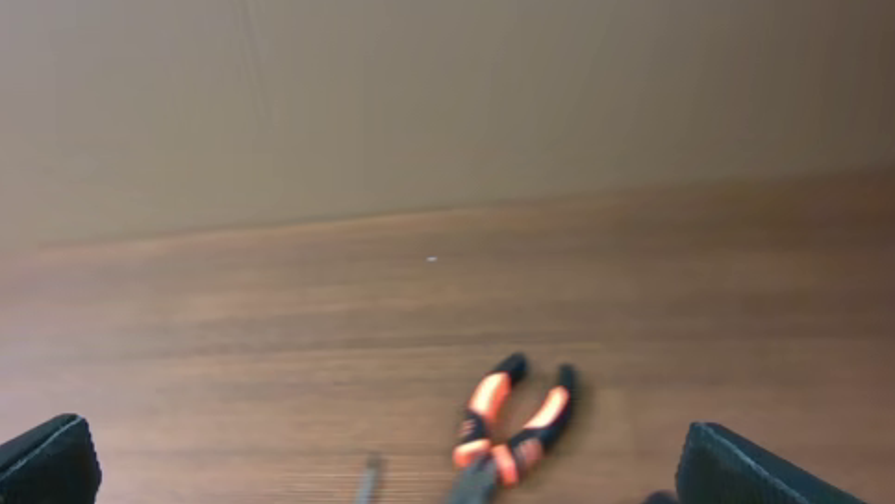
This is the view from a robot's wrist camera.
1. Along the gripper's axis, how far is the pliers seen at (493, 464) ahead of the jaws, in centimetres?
Roughly 16.2 cm ahead of the tips.
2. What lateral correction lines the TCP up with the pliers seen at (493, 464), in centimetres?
5.5 cm to the right or so.
